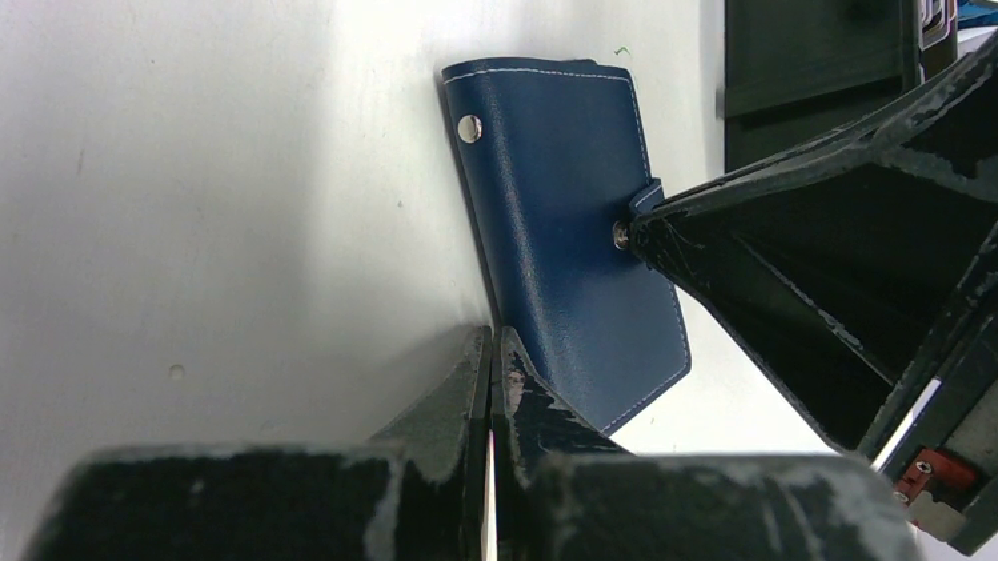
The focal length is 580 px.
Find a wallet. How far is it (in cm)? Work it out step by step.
Location: (546, 129)
Edges: (531, 59), (622, 422)
Size in the image = √((622 - 531)² + (422 - 59)²) = 374 px
Physical size ≈ 10.7 cm
Depth = focal length · physical size / size in the image = 580 · 10.7 / 374 = 16.6 cm
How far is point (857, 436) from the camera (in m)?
0.12
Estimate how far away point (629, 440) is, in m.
0.20
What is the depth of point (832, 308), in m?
0.12
